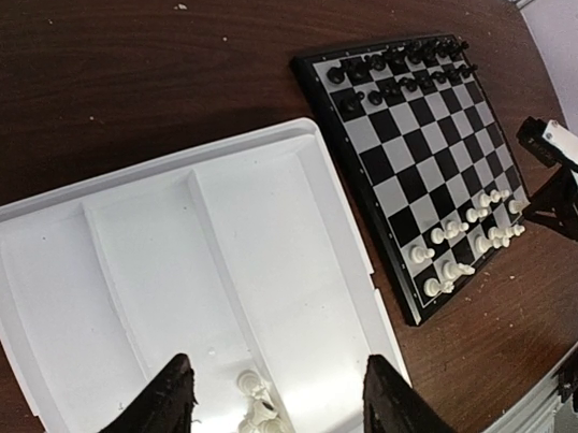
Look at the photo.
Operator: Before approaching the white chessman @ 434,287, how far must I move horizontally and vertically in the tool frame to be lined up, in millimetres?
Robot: right 148 millimetres and down 130 millimetres
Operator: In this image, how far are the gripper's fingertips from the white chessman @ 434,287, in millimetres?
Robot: 269 millimetres
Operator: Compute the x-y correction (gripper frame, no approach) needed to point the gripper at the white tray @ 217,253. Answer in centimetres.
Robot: left 4.6 centimetres and down 6.7 centimetres
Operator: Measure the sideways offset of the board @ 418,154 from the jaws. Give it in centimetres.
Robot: right 14.3 centimetres
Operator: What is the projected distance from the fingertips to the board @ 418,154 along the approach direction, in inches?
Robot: 10.8 inches
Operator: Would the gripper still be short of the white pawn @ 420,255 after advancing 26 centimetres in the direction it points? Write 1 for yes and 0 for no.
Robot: 0
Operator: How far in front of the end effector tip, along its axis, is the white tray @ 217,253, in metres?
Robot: 0.156 metres
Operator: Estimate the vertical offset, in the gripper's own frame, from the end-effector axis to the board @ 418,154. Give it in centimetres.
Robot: down 2.9 centimetres
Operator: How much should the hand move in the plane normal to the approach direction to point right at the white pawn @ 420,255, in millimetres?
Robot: right 132 millimetres and down 103 millimetres
